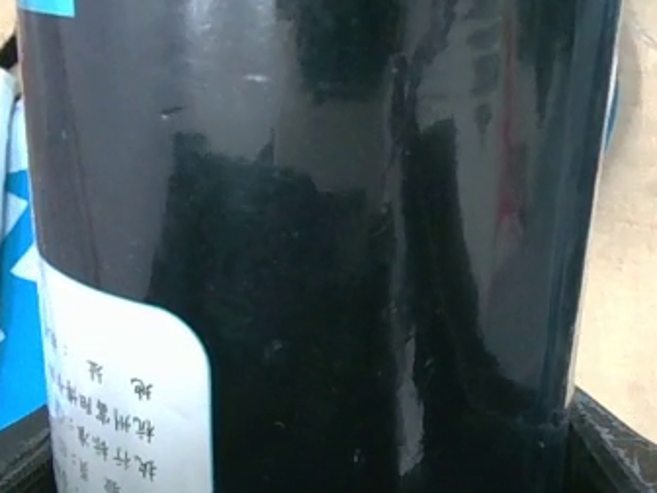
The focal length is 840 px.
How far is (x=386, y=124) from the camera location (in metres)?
0.075

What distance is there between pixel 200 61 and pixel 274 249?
0.018 meters

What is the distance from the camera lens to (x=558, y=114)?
3.21 inches

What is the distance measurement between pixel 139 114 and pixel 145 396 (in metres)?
0.028

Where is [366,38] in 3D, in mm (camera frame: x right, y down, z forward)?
(3, -18, 73)

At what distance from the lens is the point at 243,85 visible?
74 mm

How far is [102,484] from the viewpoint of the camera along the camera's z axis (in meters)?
0.092

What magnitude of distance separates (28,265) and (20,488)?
0.314 m

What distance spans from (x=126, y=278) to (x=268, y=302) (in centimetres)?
1.5

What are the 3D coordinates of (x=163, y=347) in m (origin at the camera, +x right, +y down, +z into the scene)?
(-0.016, 0.010, 0.083)

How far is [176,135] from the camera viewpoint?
7.7 cm

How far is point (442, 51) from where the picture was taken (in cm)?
7.4

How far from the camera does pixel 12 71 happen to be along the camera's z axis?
0.464 meters

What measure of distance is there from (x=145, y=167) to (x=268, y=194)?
12 mm

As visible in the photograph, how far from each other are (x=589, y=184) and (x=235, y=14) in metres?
0.043

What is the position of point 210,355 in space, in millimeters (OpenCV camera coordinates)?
(-11, 10, 81)

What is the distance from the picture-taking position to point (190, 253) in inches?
3.12

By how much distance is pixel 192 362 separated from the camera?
8.2 centimetres
